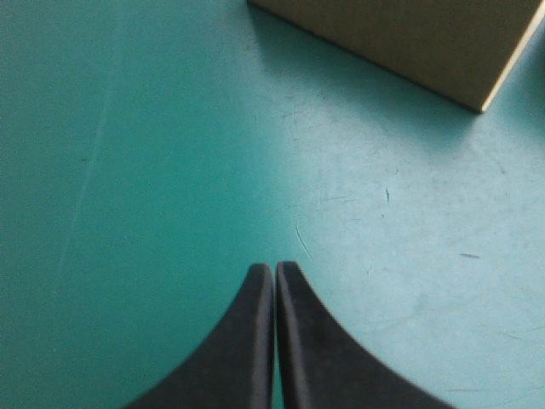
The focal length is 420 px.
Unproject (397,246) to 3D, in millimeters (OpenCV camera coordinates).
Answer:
(65, 32, 214)

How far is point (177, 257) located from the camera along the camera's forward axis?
22.9cm

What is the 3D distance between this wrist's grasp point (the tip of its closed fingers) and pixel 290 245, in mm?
102

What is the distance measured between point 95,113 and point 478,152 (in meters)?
0.230

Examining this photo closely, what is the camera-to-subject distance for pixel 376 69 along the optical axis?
0.253 meters

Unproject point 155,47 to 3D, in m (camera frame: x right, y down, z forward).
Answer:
(-0.077, -0.092, 0.286)

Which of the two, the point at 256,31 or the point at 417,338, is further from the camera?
the point at 256,31

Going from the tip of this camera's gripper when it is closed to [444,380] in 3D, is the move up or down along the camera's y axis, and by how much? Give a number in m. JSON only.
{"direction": "down", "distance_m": 0.056}

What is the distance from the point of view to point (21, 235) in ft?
0.819

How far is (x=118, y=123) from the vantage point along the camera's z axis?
0.879 ft

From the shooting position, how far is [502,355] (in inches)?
7.46

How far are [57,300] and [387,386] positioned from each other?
217mm

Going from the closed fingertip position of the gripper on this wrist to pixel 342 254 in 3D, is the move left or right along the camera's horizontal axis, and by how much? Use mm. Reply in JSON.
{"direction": "right", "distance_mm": 36}

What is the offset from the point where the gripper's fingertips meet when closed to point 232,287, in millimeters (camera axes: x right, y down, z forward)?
(-21, 22, 98)

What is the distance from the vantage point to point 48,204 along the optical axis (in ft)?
0.834

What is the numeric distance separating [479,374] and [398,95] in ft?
0.484

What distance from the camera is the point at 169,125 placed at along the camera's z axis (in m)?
0.261

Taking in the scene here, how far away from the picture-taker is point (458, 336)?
195 mm

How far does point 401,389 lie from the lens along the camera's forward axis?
6.1cm

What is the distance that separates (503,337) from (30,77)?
1.062 feet

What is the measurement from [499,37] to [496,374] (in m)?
0.151

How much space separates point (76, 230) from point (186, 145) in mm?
80

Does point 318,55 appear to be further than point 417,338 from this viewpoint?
Yes

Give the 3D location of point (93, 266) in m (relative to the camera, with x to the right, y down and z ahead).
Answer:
(-0.098, 0.046, 0.235)
